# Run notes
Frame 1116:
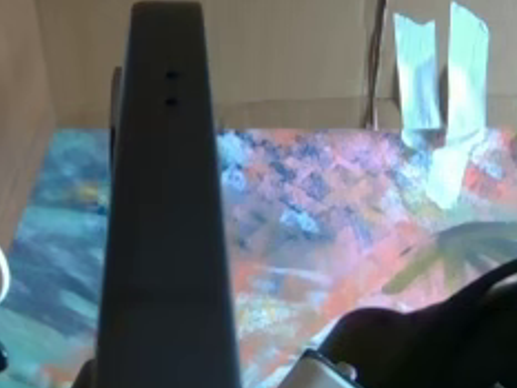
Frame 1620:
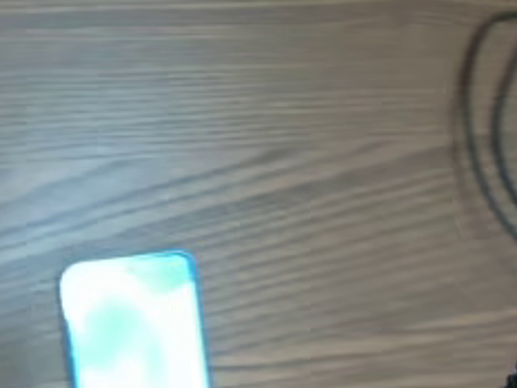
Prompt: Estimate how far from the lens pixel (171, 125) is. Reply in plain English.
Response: The distance from the camera to pixel (171, 125) is 43.4 cm.

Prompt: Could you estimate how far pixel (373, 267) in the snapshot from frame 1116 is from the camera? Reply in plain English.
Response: The image puts pixel (373, 267) in the snapshot from frame 1116 at a depth of 122.3 cm.

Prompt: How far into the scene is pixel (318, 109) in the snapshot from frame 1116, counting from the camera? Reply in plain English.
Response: The camera's distance to pixel (318, 109) in the snapshot from frame 1116 comes out to 101.7 cm.

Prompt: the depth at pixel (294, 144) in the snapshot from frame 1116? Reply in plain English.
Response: Pixel (294, 144) in the snapshot from frame 1116 sits 106.4 cm from the camera.

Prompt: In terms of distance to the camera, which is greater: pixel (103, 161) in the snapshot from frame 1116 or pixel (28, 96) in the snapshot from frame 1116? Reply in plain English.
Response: Comparing pixel (103, 161) in the snapshot from frame 1116 with pixel (28, 96) in the snapshot from frame 1116, the object at greater depth is pixel (103, 161) in the snapshot from frame 1116.

